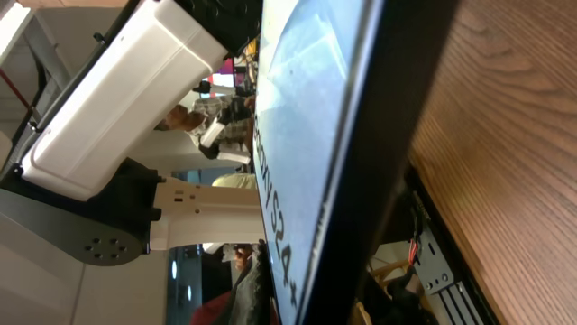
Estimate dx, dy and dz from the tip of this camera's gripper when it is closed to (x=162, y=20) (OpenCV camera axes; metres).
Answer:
(-0.072, -0.118, 0.077)

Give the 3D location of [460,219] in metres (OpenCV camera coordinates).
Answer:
(0.215, 0.072, 0.358)

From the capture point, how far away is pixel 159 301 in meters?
3.697

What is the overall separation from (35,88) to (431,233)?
446.4 centimetres

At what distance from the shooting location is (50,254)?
3372mm

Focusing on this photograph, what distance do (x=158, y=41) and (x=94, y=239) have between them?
191mm

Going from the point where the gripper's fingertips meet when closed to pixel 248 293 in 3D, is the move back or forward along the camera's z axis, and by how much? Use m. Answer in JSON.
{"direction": "back", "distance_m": 0.024}

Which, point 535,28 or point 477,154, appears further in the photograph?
point 477,154

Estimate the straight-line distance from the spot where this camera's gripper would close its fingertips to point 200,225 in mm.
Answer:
228

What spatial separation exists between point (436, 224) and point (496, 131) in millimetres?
143

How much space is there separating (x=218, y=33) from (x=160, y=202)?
0.595ft

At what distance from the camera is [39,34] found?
11.632 ft

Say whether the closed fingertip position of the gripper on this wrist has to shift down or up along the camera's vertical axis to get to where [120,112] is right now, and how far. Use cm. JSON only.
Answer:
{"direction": "up", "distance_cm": 6.9}

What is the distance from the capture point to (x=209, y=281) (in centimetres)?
387.3

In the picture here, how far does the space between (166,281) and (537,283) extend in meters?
4.258

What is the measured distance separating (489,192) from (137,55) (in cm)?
35.5

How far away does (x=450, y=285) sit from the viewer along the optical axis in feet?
1.156

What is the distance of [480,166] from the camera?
0.323 m

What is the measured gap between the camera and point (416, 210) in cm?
39.8

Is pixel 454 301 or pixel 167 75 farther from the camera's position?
pixel 454 301

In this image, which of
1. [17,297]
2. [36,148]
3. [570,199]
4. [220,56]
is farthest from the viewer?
[17,297]

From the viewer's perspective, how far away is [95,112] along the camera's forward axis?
201 mm

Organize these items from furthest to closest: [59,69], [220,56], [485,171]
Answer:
[59,69] → [485,171] → [220,56]

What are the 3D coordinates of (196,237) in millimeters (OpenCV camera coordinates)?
(-95, 81, 308)

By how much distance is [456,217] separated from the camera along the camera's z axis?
1.189 ft

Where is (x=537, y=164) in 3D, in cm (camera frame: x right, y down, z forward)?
(22.8, 0.3, 26.2)

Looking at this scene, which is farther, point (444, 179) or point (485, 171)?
point (444, 179)
